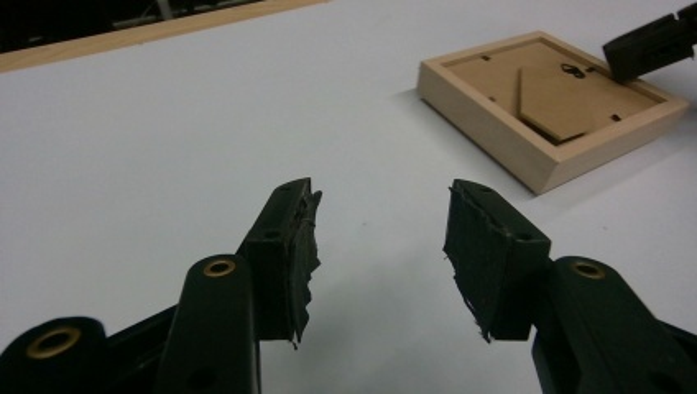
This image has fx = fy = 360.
How far is the spot at (38, 51) from the spot at (475, 128)? Give it in millimetres. Just the number.
=> 425
How far is the spot at (117, 117) from the spot at (104, 279)? Give it in millimetres. Just the number.
=> 139
How far is the spot at (617, 224) from the spot at (288, 130)? Give it in millimetres. Just the number.
=> 204
Range to the spot at (117, 117)? Give it in millimetres. Just the number.
=> 254
